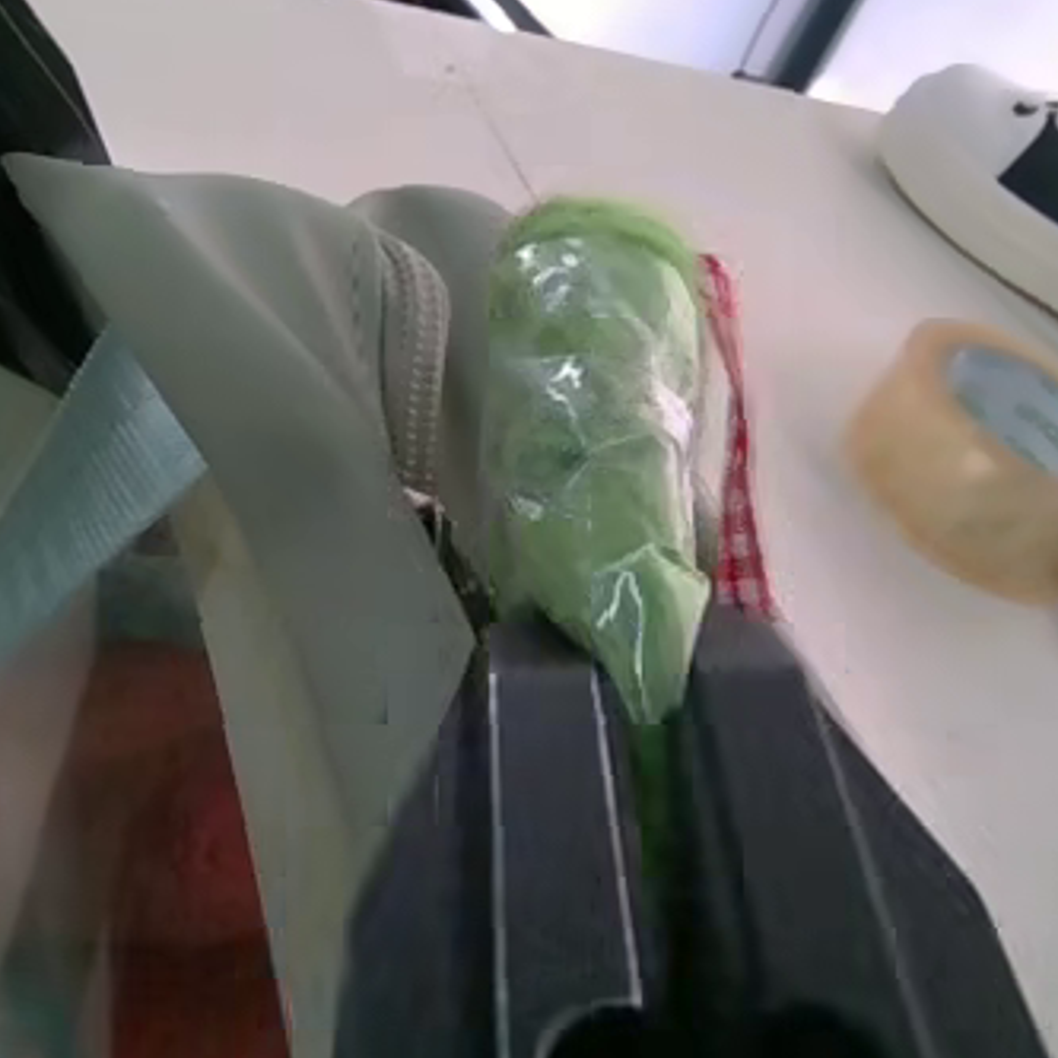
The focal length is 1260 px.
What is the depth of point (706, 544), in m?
0.088
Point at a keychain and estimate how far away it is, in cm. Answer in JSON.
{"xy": [592, 494], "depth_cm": 8.4}
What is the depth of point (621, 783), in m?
0.066
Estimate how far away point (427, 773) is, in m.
0.068
